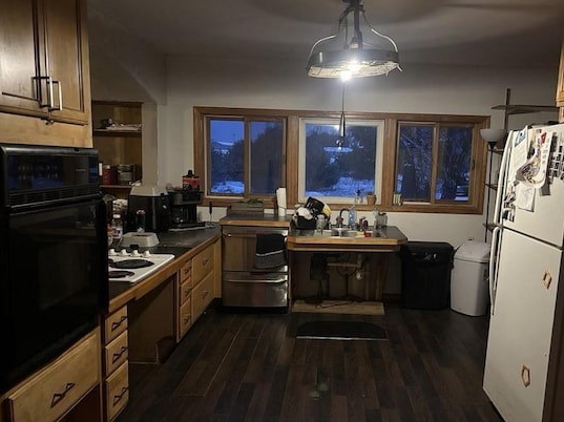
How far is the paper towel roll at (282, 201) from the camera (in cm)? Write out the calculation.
Endpoints: (280, 187), (282, 216)
Real size: about 29.9 cm
Size in pixels = sqrt((282 - 280)^2 + (216 - 187)^2) = 29 px
Focal length: about 460 px
Distance = focal length * real size / size in pixels = 460 * 29.9 / 29 = 474.3 cm
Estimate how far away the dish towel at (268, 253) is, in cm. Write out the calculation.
Endpoints: (270, 233), (270, 269)
Real size: about 32.7 cm
Size in pixels = 269 - 233 = 36 px
Distance = focal length * real size / size in pixels = 460 * 32.7 / 36 = 417.8 cm
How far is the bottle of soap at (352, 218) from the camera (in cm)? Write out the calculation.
Endpoints: (352, 205), (351, 228)
Real size: about 23.9 cm
Size in pixels = sqrt((352 - 351)^2 + (228 - 205)^2) = 23 px
Distance = focal length * real size / size in pixels = 460 * 23.9 / 23 = 478.0 cm
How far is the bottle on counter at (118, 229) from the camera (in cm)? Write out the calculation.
Endpoints: (114, 213), (114, 242)
Real size: about 21.9 cm
Size in pixels = 242 - 213 = 29 px
Distance = focal length * real size / size in pixels = 460 * 21.9 / 29 = 347.4 cm
